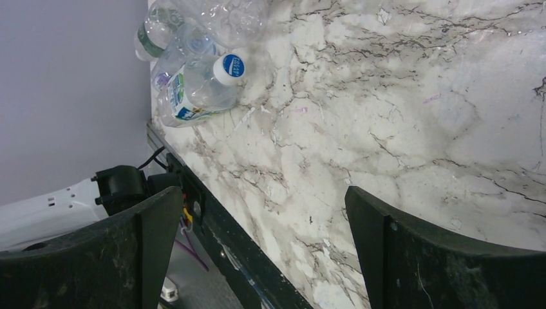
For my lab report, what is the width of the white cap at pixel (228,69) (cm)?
3.3
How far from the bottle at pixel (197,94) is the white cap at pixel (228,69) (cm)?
5.3
